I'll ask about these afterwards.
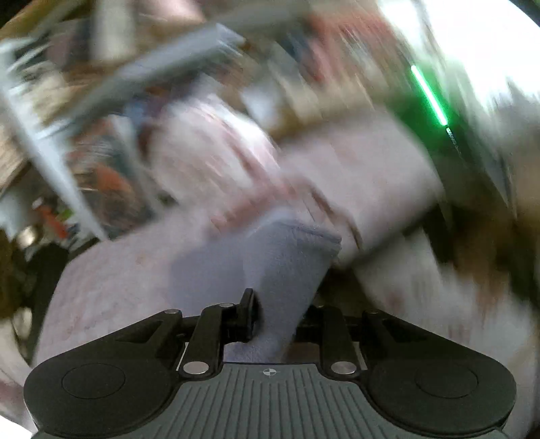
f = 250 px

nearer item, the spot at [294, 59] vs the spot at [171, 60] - the spot at [171, 60]
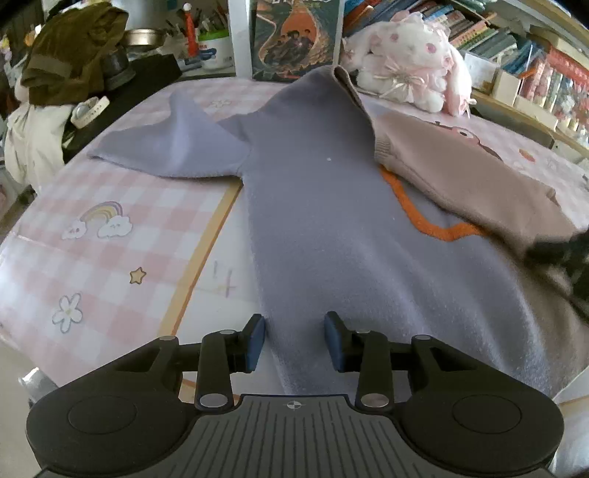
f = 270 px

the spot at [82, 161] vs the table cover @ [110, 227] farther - the spot at [82, 161]
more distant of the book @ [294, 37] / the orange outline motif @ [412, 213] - the book
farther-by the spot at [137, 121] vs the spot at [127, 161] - 8 cm
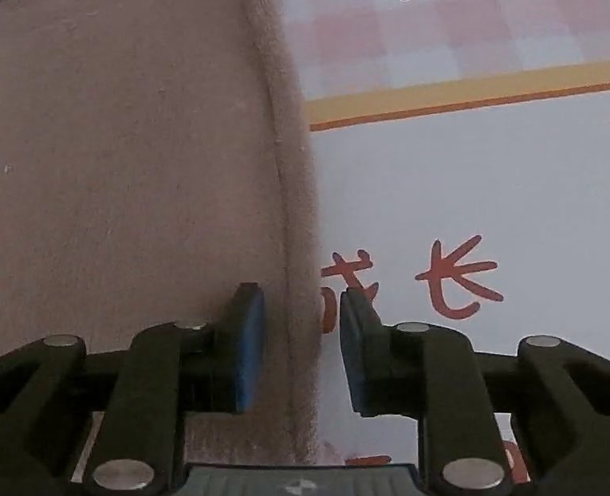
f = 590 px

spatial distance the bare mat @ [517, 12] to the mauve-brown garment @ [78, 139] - 18 cm
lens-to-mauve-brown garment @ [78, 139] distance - 19 cm
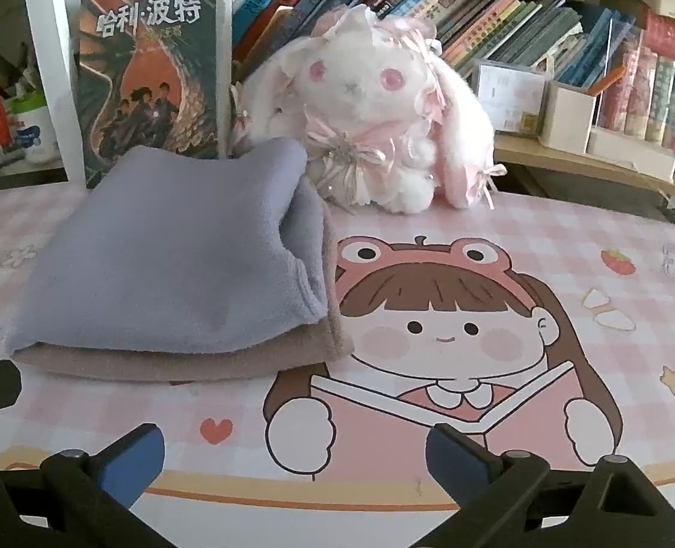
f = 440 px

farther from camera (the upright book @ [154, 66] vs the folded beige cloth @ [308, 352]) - the upright book
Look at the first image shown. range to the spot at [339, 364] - 6 cm
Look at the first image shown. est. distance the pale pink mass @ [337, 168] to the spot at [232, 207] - 18 cm
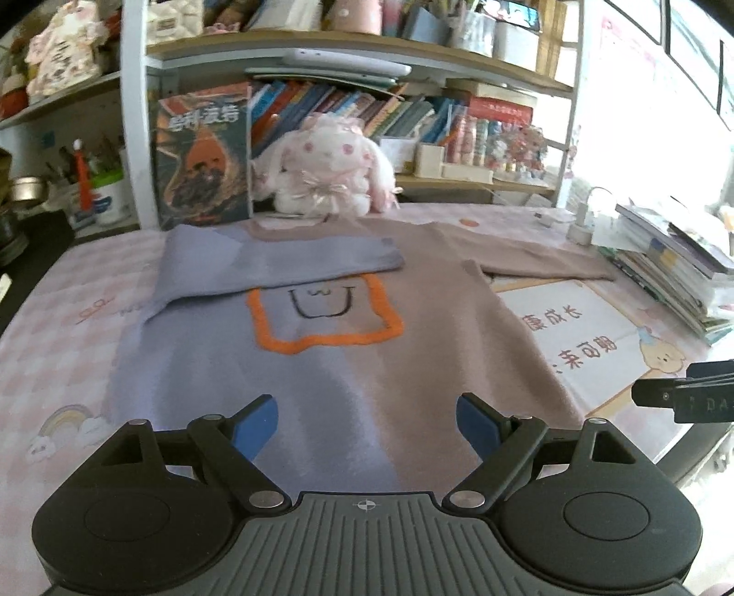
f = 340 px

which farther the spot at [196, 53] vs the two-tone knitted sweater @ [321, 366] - the spot at [196, 53]
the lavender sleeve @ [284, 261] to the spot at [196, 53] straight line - 48 cm
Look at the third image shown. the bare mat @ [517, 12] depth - 22 cm
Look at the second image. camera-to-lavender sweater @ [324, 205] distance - 21 cm
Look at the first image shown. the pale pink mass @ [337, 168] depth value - 39 cm
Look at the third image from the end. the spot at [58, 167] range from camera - 19 cm
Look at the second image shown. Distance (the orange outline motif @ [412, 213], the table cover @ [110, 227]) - 28 cm
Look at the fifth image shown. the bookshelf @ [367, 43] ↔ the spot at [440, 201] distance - 38 cm
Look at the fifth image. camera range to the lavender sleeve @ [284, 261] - 39 cm
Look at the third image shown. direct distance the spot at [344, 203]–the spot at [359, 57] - 7 cm
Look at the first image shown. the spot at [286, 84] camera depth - 49 cm
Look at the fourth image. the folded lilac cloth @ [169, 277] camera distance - 23 cm
